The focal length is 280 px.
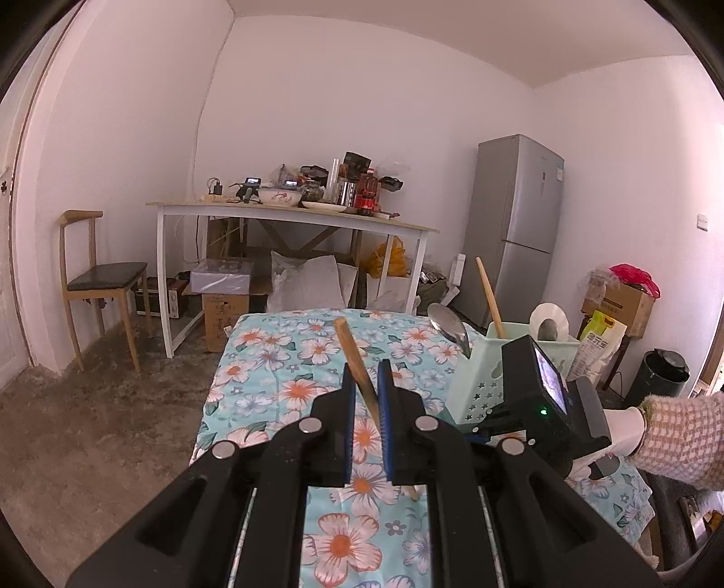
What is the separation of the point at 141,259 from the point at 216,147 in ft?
3.566

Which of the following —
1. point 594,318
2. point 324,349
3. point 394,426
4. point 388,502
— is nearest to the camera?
point 394,426

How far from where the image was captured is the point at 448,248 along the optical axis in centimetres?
230.0

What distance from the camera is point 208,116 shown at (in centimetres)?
166.8

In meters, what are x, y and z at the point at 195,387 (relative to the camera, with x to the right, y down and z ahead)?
(-0.675, 0.335, 0.959)

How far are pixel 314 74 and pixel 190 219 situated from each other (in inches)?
61.04

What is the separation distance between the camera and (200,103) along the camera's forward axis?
5.155 ft

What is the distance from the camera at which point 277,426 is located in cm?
26.2

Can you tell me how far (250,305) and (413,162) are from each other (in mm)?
1682

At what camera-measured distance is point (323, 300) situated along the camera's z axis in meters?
1.548

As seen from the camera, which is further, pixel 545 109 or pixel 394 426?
pixel 545 109

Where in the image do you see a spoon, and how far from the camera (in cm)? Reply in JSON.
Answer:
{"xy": [450, 328], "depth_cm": 31.5}

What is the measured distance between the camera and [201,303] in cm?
161.1

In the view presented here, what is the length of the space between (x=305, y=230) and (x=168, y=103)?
1.451m

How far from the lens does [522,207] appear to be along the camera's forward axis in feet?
5.732

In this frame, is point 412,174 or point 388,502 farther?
point 412,174

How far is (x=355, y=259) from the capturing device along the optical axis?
1732 mm

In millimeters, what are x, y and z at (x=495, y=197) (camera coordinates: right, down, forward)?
(1056, -850, 1911)
